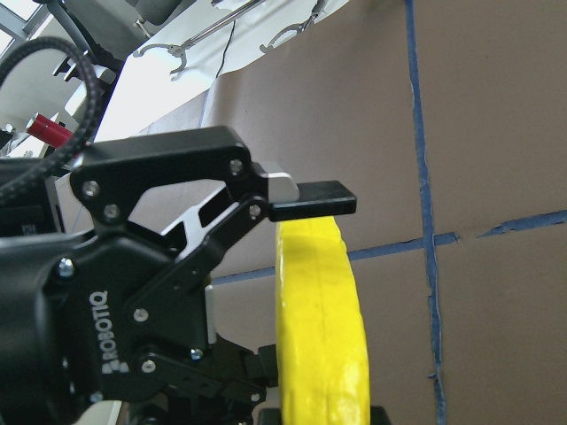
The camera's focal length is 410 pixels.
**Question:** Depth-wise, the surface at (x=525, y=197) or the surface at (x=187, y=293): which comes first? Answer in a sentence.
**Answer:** Between the surface at (x=525, y=197) and the surface at (x=187, y=293), the one that comes first in depth is the surface at (x=187, y=293).

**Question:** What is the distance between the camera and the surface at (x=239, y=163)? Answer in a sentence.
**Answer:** The surface at (x=239, y=163) has a depth from the camera of 5.5in.

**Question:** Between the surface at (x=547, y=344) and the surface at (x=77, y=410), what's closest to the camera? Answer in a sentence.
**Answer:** Comparing the surface at (x=547, y=344) and the surface at (x=77, y=410), the smaller distance from the camera belongs to the surface at (x=77, y=410).

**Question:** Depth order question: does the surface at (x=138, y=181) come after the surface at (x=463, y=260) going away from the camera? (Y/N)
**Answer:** N.

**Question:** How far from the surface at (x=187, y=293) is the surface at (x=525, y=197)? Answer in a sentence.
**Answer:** The Euclidean distance from the surface at (x=525, y=197) to the surface at (x=187, y=293) measures 11.3in.

